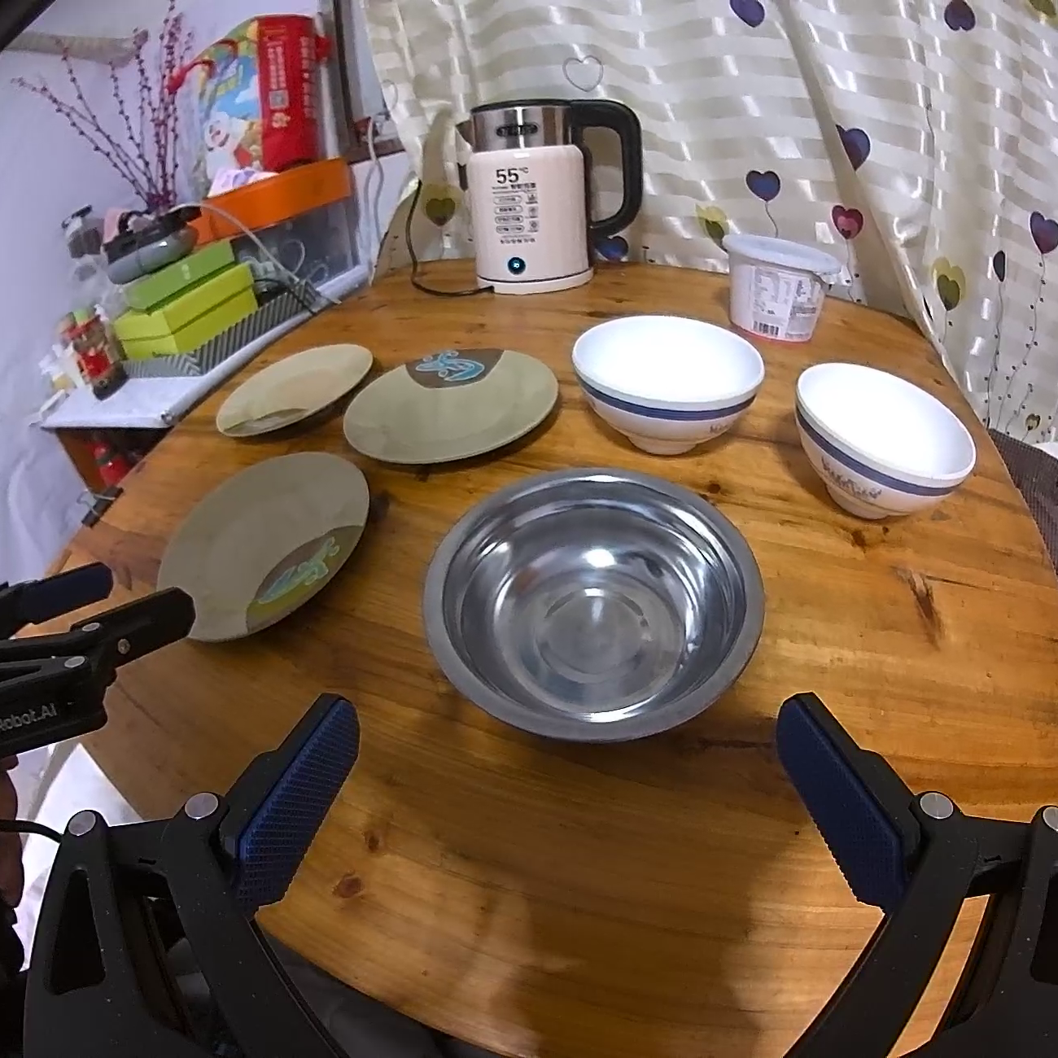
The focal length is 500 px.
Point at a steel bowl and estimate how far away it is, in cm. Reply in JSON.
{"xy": [594, 604], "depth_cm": 22.6}
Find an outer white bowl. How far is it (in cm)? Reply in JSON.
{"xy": [915, 442], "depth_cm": 24.8}
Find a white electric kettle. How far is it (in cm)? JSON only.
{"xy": [531, 163], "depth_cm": 41.4}
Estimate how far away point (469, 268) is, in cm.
62.9
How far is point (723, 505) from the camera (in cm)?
27.0
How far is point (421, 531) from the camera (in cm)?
26.8
